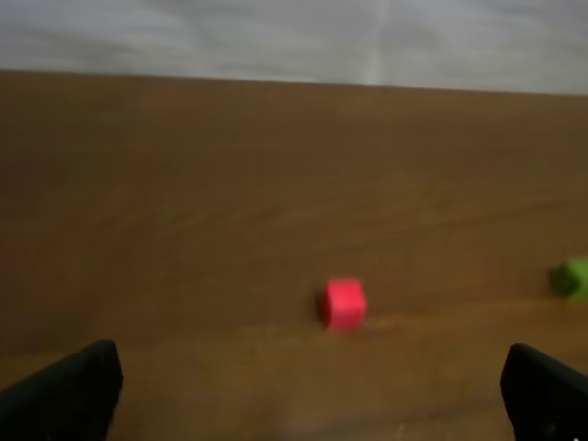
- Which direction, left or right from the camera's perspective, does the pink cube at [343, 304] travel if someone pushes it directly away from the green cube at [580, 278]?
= left
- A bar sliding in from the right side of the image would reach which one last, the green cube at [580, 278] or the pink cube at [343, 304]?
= the pink cube
